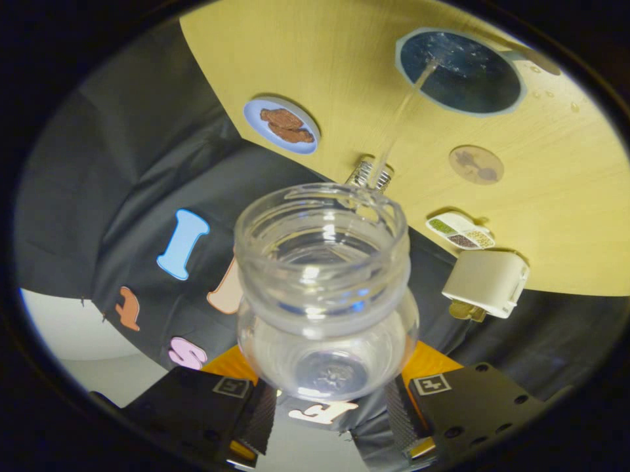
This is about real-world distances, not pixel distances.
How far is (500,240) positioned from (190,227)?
3.195 ft

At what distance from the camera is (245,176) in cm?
73.3

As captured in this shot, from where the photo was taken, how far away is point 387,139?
304 mm

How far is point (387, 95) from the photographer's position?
203 millimetres

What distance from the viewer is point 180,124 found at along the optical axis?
0.66 m

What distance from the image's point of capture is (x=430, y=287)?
0.75 meters

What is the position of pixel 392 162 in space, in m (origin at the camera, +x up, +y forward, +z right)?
(0.160, 0.360, 0.141)

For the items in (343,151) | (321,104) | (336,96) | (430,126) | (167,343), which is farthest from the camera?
(167,343)

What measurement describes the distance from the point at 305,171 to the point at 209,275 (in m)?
0.57

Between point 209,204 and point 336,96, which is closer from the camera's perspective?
point 336,96

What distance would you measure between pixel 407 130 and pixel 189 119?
89.3 cm

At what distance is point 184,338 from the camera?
721 millimetres

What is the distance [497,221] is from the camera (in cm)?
30.6

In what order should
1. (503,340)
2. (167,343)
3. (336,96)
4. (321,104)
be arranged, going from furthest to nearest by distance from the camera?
(167,343)
(503,340)
(321,104)
(336,96)

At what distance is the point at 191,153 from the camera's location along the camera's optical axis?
70.2 centimetres

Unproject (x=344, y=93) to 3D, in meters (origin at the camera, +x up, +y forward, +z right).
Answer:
(0.232, 0.237, 0.035)

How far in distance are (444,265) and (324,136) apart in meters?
0.73

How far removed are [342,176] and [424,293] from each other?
23.95 inches

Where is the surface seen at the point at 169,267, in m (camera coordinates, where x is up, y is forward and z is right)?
(-0.141, 0.737, -0.608)

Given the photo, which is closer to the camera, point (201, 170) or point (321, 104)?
point (321, 104)

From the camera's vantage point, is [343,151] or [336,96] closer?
[336,96]

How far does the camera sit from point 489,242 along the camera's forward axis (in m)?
0.35

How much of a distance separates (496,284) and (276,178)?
0.76 metres
